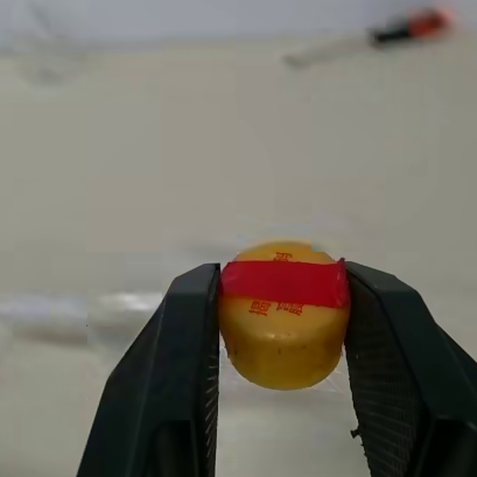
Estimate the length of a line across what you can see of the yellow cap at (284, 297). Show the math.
True size ~ 2.9 cm
Edges: (284, 241), (284, 388)
Size in pixels = 388 - 241 = 147 px
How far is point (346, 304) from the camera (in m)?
0.09
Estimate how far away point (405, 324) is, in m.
0.07
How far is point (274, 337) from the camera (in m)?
0.08
